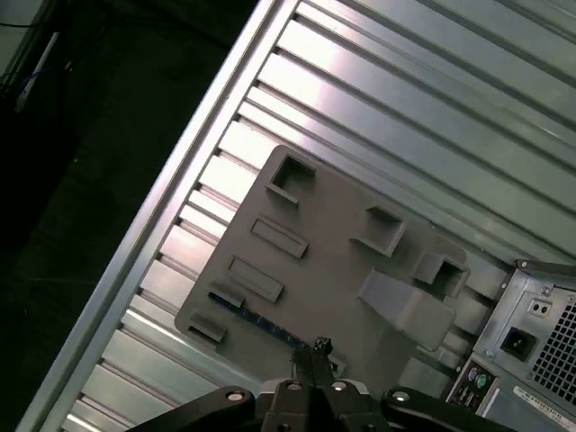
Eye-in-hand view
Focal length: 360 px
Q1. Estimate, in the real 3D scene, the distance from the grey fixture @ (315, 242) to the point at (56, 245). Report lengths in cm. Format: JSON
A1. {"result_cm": 111.8}

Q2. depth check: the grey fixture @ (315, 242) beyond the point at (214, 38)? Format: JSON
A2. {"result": false}

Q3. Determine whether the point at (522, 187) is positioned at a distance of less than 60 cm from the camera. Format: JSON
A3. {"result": true}

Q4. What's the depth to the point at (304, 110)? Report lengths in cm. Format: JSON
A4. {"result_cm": 36.1}

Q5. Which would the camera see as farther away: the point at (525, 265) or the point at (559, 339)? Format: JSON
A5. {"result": "point at (525, 265)"}

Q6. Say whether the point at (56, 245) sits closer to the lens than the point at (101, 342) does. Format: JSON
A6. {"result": false}

